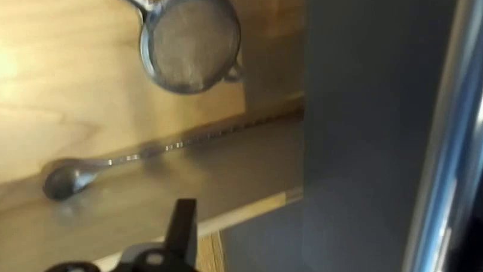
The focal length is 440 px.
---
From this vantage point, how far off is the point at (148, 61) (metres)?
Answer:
0.308
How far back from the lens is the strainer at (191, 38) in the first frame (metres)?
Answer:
0.316
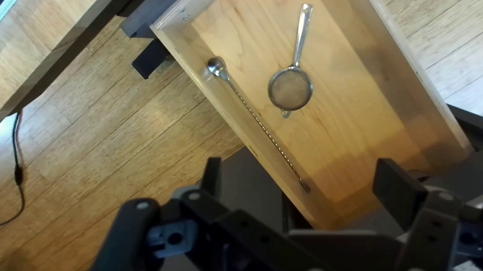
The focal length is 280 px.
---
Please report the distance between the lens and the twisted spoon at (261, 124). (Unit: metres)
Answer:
0.523
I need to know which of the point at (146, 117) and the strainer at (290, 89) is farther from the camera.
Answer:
point at (146, 117)
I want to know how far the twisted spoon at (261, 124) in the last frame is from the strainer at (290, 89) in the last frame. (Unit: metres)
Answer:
0.082
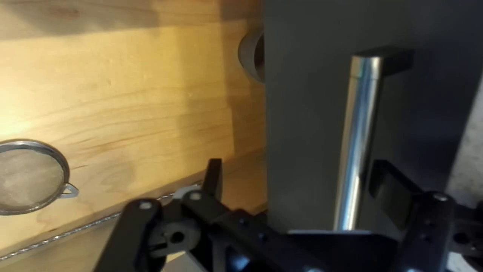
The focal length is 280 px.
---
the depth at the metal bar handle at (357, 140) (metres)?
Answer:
0.143
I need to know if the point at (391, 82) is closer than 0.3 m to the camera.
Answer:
yes
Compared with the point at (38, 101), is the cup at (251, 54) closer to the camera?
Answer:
no
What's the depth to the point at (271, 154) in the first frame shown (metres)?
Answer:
0.354
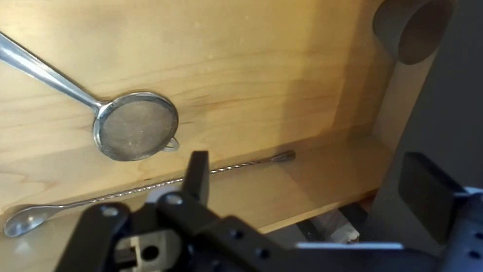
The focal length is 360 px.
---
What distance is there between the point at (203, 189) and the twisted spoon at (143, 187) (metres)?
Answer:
0.256
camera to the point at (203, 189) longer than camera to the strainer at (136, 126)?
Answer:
no
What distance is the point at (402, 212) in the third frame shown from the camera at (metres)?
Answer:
0.129
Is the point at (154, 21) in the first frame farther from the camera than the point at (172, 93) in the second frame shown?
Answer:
no
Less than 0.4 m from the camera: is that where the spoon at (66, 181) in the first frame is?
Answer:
yes
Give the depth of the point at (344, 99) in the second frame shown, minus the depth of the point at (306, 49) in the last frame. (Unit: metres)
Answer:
0.130
